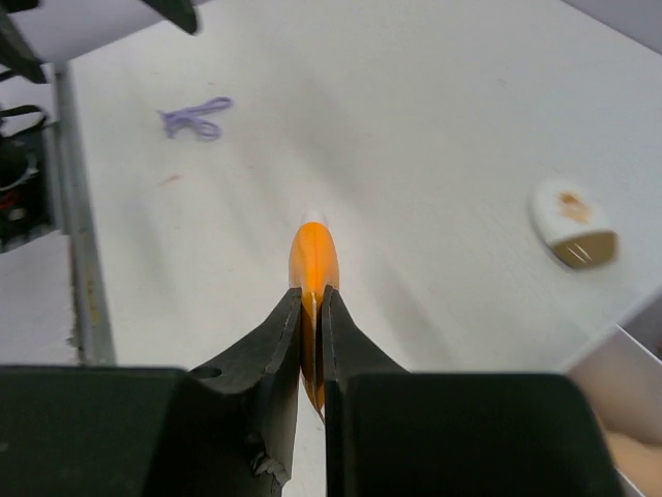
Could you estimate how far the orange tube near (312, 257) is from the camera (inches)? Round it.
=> I'd estimate 6 in.
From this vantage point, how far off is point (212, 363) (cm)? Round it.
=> Its depth is about 8 cm.
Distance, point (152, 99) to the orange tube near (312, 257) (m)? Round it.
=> ~0.56 m
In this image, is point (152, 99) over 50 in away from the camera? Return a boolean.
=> false
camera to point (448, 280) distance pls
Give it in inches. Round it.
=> Point (448, 280) sits about 15 in away.
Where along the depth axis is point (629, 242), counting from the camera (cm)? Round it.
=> That's 36 cm.
